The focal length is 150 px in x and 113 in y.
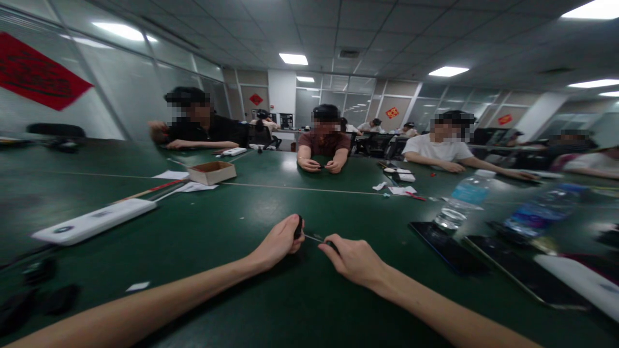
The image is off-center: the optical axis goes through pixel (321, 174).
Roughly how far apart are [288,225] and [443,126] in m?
1.437

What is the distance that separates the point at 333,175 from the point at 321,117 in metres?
0.577

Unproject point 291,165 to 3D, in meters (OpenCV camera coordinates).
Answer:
(-0.168, -0.070, 0.848)

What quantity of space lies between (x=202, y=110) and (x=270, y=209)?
50.42 inches

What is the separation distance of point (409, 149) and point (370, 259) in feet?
4.269

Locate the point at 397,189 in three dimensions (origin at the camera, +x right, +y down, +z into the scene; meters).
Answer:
(0.326, 0.086, 0.642)

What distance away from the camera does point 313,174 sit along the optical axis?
748 mm

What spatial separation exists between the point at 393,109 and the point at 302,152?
19.126 ft

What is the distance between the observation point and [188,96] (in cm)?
110.1

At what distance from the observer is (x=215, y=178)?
56.5cm

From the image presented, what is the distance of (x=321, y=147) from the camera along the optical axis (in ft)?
3.795

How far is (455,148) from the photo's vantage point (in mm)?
1234

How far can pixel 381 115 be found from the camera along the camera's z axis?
5.514 meters

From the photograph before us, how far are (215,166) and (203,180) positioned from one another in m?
0.118

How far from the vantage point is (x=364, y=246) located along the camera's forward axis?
0.273 metres

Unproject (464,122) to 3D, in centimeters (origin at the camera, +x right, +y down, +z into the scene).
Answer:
(108.4, -52.7, 113.5)

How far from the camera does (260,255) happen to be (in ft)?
0.791

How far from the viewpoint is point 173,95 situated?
3.584ft
